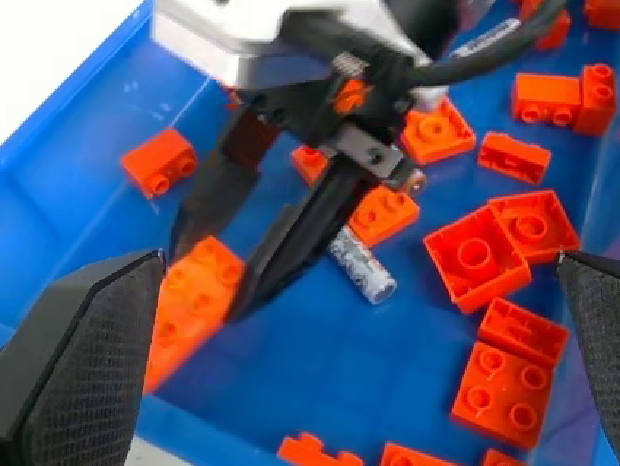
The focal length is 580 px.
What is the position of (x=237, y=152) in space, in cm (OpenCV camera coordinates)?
(-2.6, -2.9, 20.9)

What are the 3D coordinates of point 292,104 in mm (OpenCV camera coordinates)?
(-5, -40, 179)

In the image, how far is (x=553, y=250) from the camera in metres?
0.223

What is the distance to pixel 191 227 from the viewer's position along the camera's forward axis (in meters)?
0.215

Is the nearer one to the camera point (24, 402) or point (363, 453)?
point (24, 402)

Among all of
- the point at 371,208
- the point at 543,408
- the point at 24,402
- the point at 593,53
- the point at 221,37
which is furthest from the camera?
the point at 593,53

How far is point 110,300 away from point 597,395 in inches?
2.86

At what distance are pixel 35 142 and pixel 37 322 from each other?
0.159 metres

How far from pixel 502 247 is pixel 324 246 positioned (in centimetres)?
6.8

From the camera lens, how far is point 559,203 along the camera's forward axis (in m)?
0.230

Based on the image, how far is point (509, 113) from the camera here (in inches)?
10.85

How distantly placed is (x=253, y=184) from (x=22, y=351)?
15.9cm

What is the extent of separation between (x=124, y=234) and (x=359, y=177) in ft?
0.364

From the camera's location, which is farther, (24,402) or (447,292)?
(447,292)

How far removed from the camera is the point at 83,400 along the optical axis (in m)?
0.069

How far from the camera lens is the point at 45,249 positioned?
0.737 ft

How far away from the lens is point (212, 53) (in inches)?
5.27

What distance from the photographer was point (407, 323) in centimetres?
21.9

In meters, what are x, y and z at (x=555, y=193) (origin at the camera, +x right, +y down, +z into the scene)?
(0.099, -0.016, 0.230)

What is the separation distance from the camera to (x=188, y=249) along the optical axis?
21.9cm

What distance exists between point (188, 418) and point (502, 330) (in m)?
0.115

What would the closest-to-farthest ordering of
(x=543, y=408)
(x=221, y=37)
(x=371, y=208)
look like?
(x=221, y=37) < (x=543, y=408) < (x=371, y=208)

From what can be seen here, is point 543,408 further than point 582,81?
No
